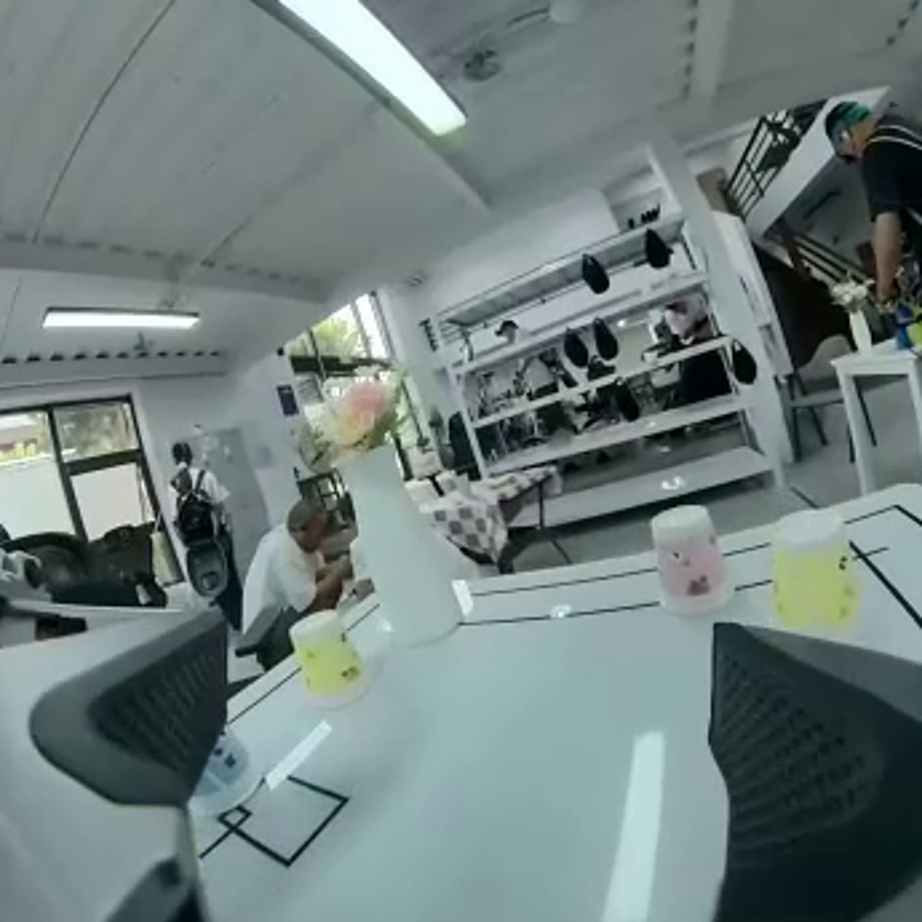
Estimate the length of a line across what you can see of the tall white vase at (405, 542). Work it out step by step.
Actual size: about 8.7 cm
Edge pixels: (363, 558), (431, 534)
Size in the image = sqrt((431 - 363)^2 + (558 - 534)^2) = 72 px
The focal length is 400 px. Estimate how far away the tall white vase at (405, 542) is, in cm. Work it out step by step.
Depth = focal length * actual size / size in the image = 400 * 8.7 / 72 = 48.3 cm
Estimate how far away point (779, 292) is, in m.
4.193
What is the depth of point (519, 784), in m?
0.207
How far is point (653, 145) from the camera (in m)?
2.614
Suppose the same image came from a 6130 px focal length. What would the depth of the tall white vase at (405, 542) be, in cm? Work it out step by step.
Depth = focal length * actual size / size in the image = 6130 * 8.7 / 72 = 740.7 cm
